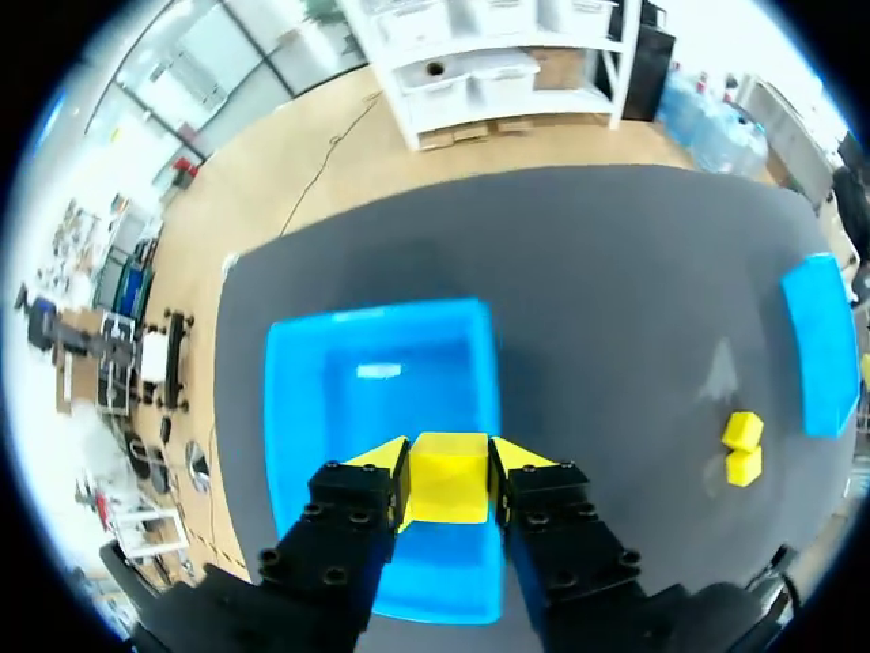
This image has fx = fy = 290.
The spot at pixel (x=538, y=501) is 0.142 meters above the table.
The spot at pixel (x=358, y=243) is 0.000 meters above the table.
